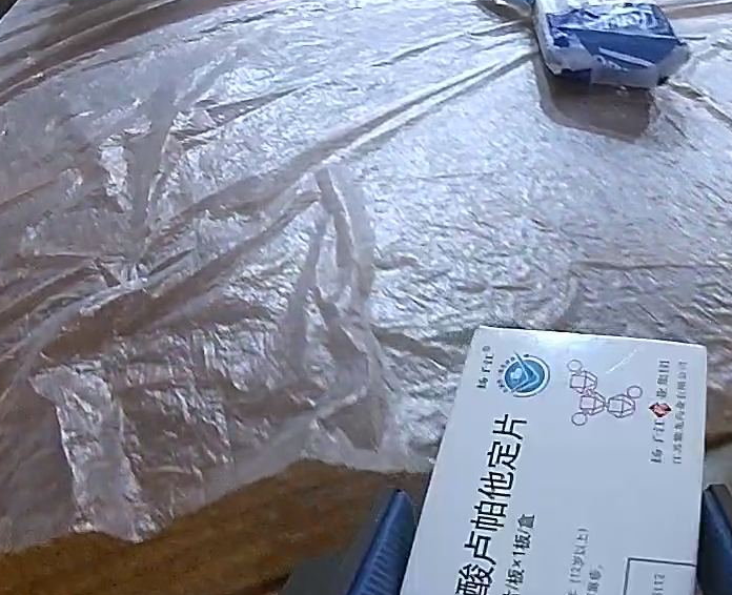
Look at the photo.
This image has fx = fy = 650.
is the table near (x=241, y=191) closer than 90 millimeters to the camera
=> no
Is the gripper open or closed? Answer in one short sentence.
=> The gripper is open, with its fingers apart on either side of the white box.
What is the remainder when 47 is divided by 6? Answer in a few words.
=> The remainder is 5
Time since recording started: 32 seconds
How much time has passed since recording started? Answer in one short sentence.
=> 32 seconds have passed since recording started.
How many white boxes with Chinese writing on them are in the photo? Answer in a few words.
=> Just one
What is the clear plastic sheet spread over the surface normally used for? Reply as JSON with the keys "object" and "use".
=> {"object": "clear plastic sheet", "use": "covering and protecting a surface"}
